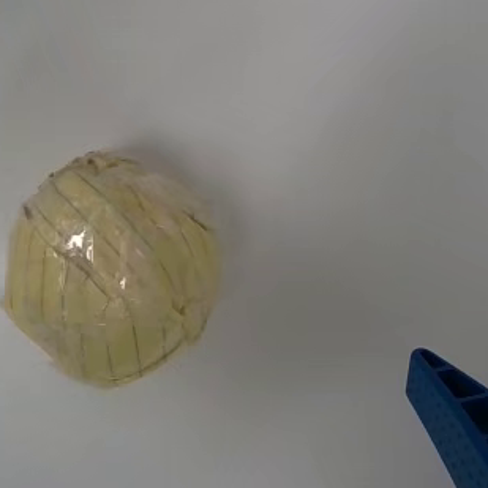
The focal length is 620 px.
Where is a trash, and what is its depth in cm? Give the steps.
Pixel: (112, 269)
Endpoints: (35, 192), (192, 343)
Size in the image = sqrt((192 - 35)^2 + (343 - 192)^2) = 218 px
Physical size ≈ 6.4 cm
Depth = focal length * physical size / size in the image = 620 * 6.4 / 218 = 18.2 cm
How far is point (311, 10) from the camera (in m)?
0.23
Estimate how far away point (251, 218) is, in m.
0.23
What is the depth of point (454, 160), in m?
0.23
